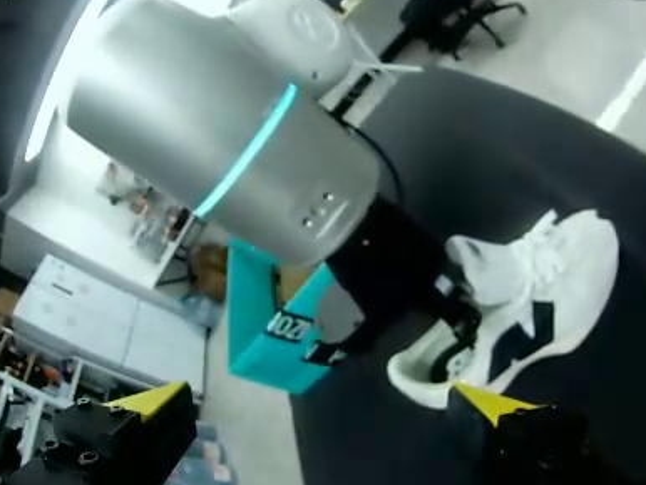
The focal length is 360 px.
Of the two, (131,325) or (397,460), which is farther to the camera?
(131,325)

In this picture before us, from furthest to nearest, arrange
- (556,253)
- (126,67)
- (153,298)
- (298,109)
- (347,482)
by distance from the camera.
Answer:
(153,298), (347,482), (556,253), (298,109), (126,67)

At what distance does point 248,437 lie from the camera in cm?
203.5

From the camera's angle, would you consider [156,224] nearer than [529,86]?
No

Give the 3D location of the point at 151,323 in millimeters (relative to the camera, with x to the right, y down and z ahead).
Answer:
(-1634, 762, 3024)

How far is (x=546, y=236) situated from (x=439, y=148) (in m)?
0.390

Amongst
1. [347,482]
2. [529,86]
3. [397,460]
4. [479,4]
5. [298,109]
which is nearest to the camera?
[298,109]

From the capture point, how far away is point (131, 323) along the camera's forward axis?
285.1 cm

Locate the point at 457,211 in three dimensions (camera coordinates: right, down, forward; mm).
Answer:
(214, -50, 532)

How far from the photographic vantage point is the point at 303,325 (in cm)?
51.7

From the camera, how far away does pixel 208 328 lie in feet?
11.459

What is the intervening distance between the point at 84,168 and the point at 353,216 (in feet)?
12.715

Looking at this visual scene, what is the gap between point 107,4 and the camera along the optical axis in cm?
218.7

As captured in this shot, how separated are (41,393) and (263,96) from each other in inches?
114.10

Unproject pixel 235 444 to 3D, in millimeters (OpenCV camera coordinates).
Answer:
(-610, 1391, 2110)

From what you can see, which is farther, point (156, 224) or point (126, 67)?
point (156, 224)

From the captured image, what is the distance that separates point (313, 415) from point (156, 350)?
9.151 feet

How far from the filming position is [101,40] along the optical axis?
0.124 m

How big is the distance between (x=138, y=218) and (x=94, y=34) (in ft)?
12.529

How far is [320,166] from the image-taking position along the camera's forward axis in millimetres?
182

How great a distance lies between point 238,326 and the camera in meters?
0.660

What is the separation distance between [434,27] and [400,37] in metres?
0.900

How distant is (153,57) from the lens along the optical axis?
13.6 cm
